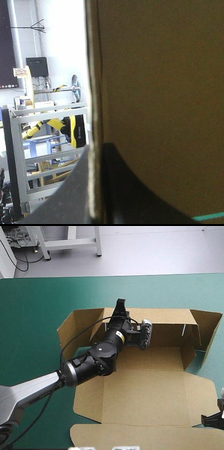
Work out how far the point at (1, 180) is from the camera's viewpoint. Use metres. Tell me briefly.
Close to 2.64 metres.
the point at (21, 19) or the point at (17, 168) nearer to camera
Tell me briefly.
Closer: the point at (17, 168)
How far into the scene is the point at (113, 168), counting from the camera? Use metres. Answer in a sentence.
The camera is 0.09 metres from the point at (113, 168).
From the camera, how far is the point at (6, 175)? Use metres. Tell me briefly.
Roughly 2.93 metres from the viewpoint.
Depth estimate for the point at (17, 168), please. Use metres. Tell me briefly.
1.89 metres.
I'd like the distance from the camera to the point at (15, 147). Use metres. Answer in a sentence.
It's 1.88 metres away.
